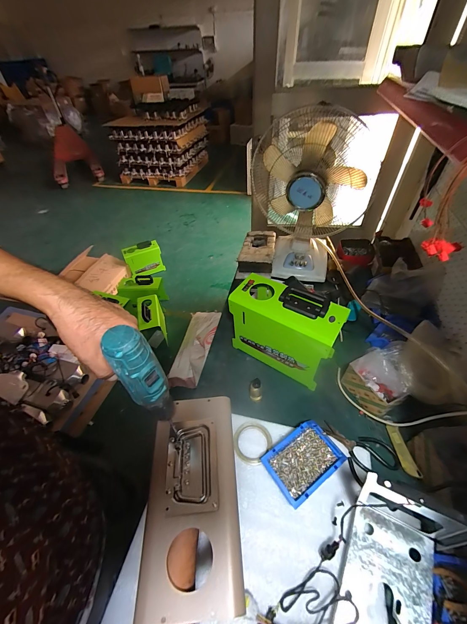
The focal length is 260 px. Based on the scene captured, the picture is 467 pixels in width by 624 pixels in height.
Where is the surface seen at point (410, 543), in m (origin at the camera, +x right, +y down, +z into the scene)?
(0.338, 0.441, 0.487)

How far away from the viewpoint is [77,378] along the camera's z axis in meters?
1.400

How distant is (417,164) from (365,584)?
1.502 meters

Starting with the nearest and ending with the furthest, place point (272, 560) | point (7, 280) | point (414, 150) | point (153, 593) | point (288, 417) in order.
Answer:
point (7, 280), point (153, 593), point (272, 560), point (288, 417), point (414, 150)

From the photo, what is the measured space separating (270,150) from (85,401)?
4.993 feet

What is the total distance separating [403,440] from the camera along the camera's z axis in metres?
0.655

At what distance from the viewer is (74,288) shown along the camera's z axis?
317mm

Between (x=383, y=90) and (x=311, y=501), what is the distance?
4.142 ft

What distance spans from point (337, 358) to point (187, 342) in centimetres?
102.3

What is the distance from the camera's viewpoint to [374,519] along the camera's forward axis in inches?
20.61

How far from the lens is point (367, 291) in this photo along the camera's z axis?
933 mm

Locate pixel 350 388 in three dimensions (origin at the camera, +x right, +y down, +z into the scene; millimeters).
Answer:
(346, 226, 758)

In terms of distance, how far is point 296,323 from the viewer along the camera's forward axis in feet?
2.157

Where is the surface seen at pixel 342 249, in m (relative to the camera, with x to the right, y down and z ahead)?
(0.518, -0.299, 1.219)

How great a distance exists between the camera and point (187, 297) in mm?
2086

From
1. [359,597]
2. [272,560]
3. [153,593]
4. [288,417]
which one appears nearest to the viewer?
[153,593]

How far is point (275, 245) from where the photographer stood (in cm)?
119.5

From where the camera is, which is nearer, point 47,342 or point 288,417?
point 288,417

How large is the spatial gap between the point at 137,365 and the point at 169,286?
1.909m

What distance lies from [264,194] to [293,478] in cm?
138.1

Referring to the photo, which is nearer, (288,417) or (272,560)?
(272,560)

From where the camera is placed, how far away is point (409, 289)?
0.909 m

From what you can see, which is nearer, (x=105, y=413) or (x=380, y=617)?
(x=380, y=617)
